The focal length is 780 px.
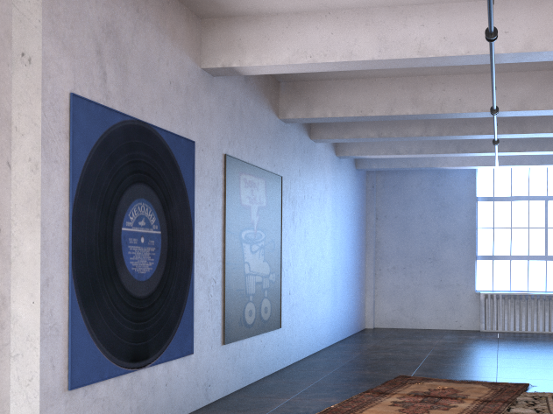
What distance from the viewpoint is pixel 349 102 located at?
10534 millimetres

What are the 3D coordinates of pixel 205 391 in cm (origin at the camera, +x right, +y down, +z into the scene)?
(-74, 193, 804)

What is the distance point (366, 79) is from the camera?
1049 centimetres

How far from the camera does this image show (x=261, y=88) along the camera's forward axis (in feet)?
33.0

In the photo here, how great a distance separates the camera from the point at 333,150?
14.2 m

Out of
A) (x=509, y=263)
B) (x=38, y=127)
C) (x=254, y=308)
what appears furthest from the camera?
(x=509, y=263)

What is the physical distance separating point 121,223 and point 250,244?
328 centimetres

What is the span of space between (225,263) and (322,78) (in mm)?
3252

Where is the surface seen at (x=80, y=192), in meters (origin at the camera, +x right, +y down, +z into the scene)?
(-1.42, -0.10, 5.76)

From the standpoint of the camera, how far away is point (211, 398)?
8198 mm

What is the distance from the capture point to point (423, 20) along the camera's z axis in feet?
24.5

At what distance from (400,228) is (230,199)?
9.36 m

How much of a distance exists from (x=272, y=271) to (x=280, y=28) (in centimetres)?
361

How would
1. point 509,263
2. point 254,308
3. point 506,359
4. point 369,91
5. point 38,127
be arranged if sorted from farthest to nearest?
point 509,263 → point 506,359 → point 369,91 → point 254,308 → point 38,127

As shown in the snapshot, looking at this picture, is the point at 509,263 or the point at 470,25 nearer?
the point at 470,25

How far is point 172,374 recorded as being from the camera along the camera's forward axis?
285 inches

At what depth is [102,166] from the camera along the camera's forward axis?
6.08 metres

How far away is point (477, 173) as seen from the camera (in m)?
17.3

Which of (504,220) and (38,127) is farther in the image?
(504,220)

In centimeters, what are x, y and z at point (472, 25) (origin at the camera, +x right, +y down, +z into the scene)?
(185, -170, 734)

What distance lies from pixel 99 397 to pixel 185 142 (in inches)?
107

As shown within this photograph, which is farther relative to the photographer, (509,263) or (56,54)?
(509,263)

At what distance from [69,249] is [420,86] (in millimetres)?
6056
